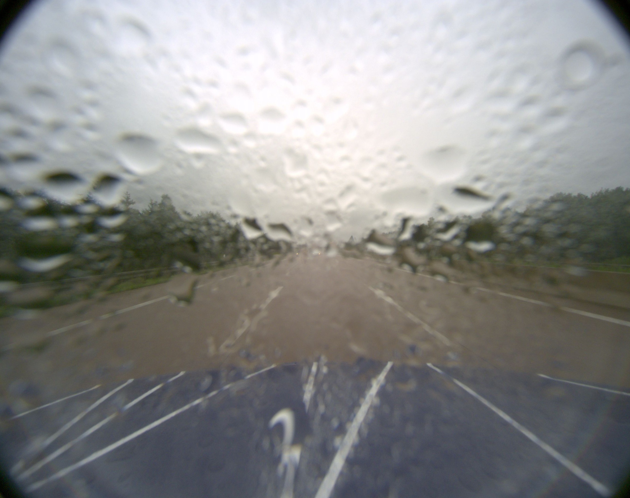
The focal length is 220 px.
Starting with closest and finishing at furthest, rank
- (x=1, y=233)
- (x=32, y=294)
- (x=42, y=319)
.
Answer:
1. (x=42, y=319)
2. (x=32, y=294)
3. (x=1, y=233)

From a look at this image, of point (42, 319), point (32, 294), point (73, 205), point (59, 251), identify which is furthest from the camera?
point (73, 205)

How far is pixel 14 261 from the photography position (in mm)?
18696

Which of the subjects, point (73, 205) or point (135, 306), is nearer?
point (135, 306)

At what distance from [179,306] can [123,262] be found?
90.8ft

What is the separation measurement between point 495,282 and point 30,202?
162 feet

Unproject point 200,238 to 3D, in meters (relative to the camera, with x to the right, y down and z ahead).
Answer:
(-23.48, -2.67, 45.07)

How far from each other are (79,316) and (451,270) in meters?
14.3

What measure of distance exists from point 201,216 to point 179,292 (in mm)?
44065

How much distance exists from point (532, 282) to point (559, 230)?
61224 mm

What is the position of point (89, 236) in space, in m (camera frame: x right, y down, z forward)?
(-25.20, -1.66, 24.56)

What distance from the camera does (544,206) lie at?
2182 inches

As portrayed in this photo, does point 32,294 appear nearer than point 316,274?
Yes

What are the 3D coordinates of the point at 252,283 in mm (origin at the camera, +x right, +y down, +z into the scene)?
(-3198, 1631, 11174)

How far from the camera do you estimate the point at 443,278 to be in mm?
11235

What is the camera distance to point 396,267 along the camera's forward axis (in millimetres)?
18038

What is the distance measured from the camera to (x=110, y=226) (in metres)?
29.0

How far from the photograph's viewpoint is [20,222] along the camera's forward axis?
2807cm

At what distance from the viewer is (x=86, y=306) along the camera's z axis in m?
7.46

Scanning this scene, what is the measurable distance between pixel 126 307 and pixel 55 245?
21898 mm

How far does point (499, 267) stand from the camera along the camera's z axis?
27.0 feet

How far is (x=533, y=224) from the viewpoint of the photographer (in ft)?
185
